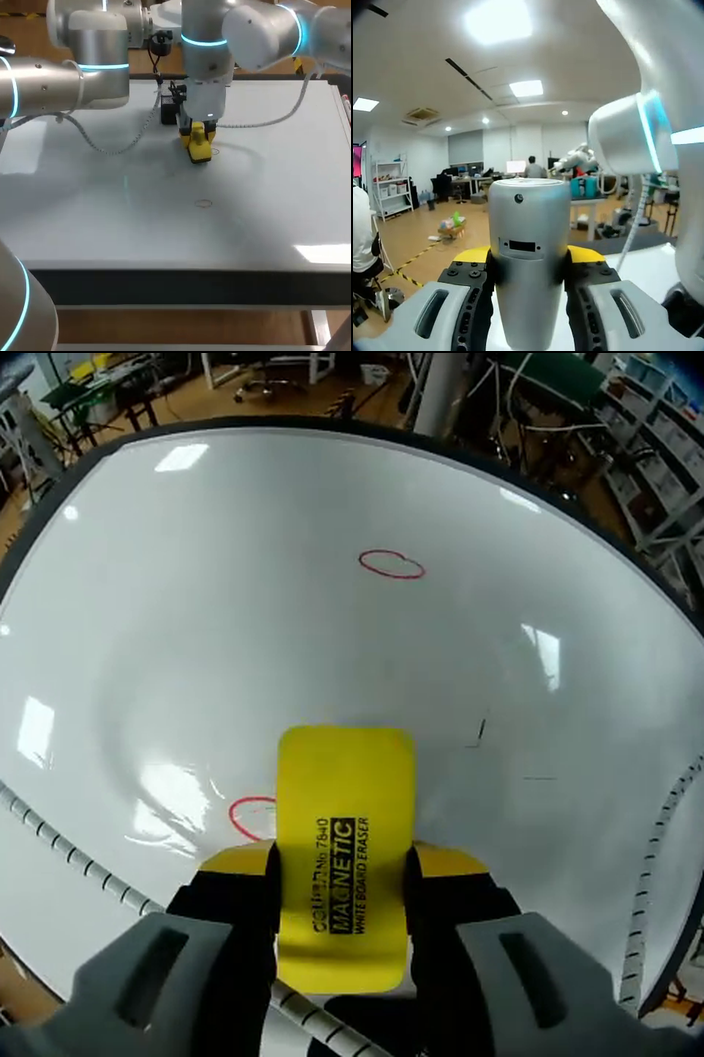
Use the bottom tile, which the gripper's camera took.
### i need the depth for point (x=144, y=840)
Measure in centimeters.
12.7 centimeters from the camera.

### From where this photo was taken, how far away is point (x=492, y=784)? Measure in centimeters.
It's roughly 14.9 centimeters from the lens.

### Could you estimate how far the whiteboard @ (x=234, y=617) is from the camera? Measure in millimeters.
157 millimeters or so.

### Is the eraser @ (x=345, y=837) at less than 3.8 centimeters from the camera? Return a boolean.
False

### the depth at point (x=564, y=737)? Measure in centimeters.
It's about 15.8 centimeters away.

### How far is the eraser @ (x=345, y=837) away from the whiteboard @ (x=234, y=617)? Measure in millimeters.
Approximately 129 millimeters.

